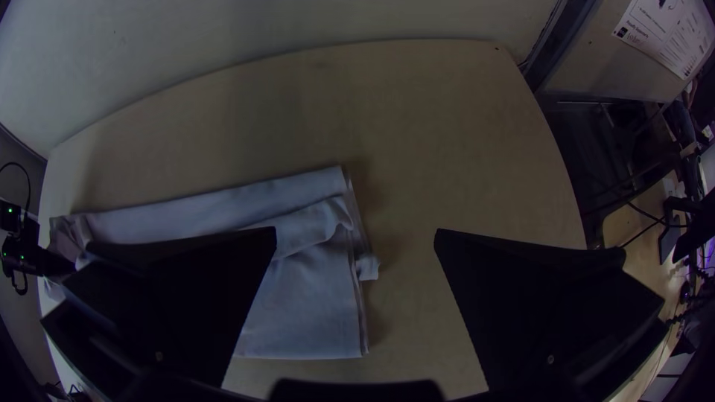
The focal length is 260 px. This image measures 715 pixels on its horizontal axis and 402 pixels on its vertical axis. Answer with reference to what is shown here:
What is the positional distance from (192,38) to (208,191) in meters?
0.238

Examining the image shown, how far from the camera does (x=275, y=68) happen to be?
337 mm

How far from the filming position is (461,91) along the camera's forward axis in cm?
31.2

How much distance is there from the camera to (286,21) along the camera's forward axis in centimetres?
30.9

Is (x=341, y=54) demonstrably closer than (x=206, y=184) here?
No

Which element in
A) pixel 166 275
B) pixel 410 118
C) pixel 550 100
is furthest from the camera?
pixel 550 100

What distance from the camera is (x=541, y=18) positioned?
0.311 m

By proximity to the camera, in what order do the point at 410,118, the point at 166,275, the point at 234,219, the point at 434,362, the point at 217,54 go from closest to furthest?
1. the point at 166,275
2. the point at 434,362
3. the point at 234,219
4. the point at 410,118
5. the point at 217,54

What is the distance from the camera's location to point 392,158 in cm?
27.8

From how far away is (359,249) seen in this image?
24.0 centimetres

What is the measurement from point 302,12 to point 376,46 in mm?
119

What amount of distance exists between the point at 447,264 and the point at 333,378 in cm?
20.5

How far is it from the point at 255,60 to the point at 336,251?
0.995ft

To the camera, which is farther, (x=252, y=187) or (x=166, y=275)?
(x=252, y=187)

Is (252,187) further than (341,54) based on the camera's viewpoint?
No

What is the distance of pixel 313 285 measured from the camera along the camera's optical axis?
0.225 metres

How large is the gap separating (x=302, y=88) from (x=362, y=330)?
11.50 inches

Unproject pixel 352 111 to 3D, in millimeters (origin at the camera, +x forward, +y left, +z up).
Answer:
(303, 4, 70)

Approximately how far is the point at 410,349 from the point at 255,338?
0.155m

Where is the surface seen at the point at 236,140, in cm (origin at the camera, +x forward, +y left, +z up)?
(29.4, 14.9, 3.7)

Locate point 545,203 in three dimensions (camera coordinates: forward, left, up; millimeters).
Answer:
(250, -232, -42)

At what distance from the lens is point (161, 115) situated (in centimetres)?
31.9

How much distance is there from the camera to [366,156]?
27.9 cm
